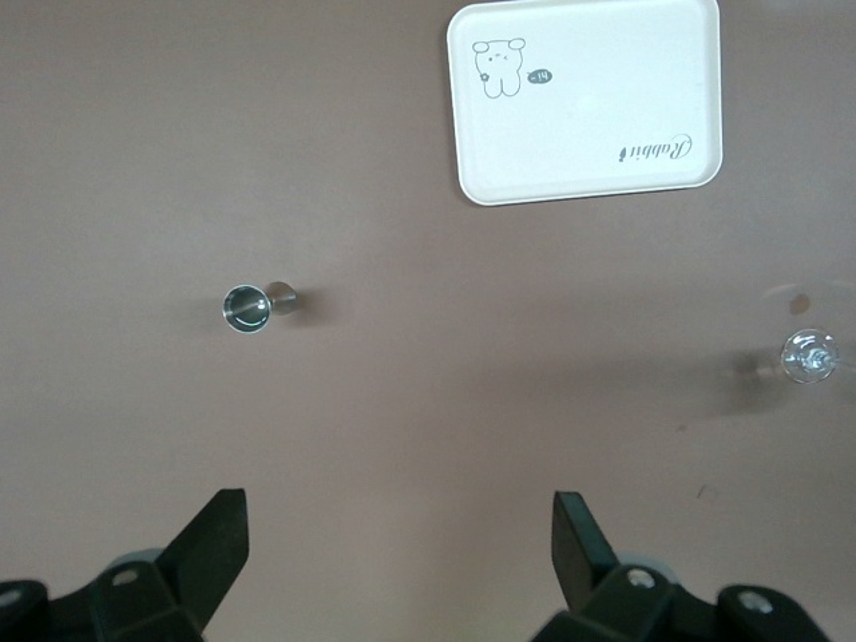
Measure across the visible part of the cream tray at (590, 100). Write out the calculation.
Actual size ~ 31.1 cm
Edges: (452, 107), (720, 86)
Size in the image = sqrt((720 - 452)**2 + (107 - 86)**2) = 269 px
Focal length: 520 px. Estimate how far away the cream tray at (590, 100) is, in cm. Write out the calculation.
Depth = focal length * actual size / size in the image = 520 * 31.1 / 269 = 60.1 cm
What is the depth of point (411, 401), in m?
0.641
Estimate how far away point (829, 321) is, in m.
0.637
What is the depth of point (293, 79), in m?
0.589
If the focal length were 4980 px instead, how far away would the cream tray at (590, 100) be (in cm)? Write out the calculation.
Depth = focal length * actual size / size in the image = 4980 * 31.1 / 269 = 575.8 cm
